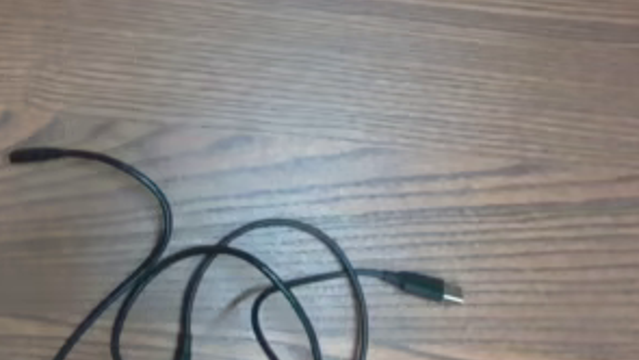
Report the depth value at the spot at pixel (375, 335).
[1] 93.7cm
[2] 44.1cm
[2] 44.1cm
What depth does the camera see the spot at pixel (245, 200) at?
[1] 27.9cm
[2] 43.3cm
[2] 43.3cm
Depth to the spot at pixel (484, 37), please.
[1] 82.0cm
[2] 48.3cm
[2] 48.3cm
Let me know the depth of the spot at pixel (345, 259).
[1] 22.3cm
[2] 173.3cm
[3] 44.2cm
[4] 87.5cm
[3] 44.2cm
Looking at this photo, what's the depth of the spot at pixel (419, 348)?
[1] 25.3cm
[2] 44.6cm
[2] 44.6cm
From the camera, how far is the spot at pixel (358, 330)?
[1] 129.1cm
[2] 25.6cm
[3] 43.9cm
[4] 75.3cm
[3] 43.9cm
I need to know: is the spot at pixel (425, 20) over 100cm from the camera?
[1] Yes
[2] No
[2] No
